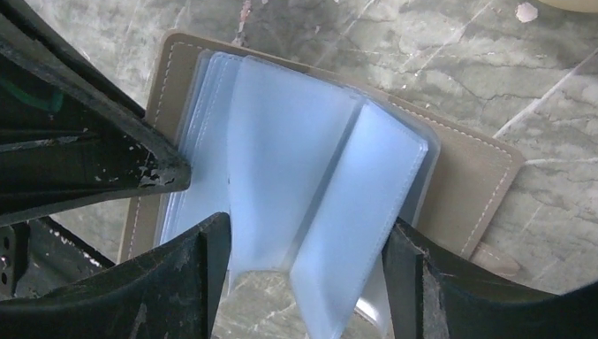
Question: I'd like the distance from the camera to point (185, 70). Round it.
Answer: 13 cm.

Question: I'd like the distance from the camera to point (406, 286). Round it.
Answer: 10 cm.

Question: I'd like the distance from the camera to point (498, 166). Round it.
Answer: 15 cm.

